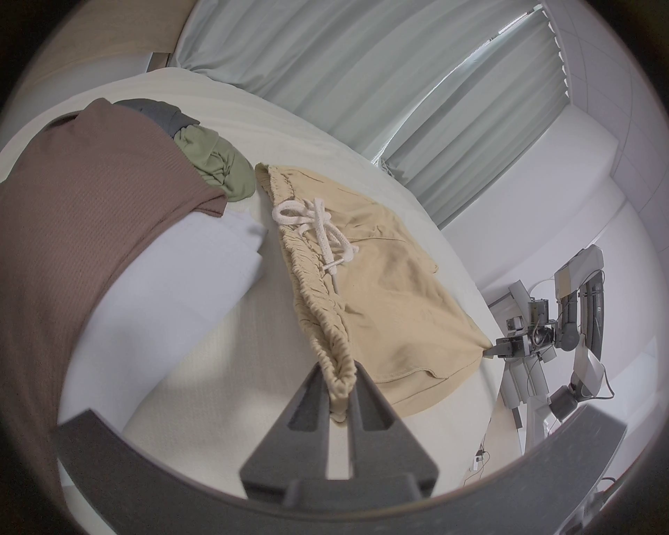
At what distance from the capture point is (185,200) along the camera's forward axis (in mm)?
110

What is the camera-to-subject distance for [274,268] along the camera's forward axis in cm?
17.8

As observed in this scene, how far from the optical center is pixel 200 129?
0.548ft

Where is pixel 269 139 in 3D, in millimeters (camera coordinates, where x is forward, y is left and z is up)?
(358, 153, 304)

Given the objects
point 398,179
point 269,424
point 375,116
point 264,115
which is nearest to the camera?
point 269,424

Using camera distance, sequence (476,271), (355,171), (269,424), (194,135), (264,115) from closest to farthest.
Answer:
1. (269,424)
2. (194,135)
3. (264,115)
4. (355,171)
5. (476,271)

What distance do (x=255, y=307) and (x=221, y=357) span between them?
49mm

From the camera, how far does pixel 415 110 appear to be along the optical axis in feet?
3.007

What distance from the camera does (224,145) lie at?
180mm

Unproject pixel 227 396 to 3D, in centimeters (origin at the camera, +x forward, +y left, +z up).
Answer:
(9.2, 7.0, -8.5)

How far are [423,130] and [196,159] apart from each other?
1.491m

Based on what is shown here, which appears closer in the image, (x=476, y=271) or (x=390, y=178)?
(x=390, y=178)

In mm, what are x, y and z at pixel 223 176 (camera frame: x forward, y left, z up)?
(177, 129, 106)

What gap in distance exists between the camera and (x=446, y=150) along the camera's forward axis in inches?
47.63

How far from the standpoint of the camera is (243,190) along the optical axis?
0.639 ft

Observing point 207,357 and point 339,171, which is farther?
point 339,171

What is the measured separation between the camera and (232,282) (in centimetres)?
13.1

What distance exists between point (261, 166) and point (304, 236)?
17.1cm

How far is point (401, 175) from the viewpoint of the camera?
4.479ft

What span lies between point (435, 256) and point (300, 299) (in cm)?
61.9

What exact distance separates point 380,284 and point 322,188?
0.192 meters

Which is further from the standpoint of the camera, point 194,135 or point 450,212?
point 450,212

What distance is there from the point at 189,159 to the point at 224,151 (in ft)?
0.148
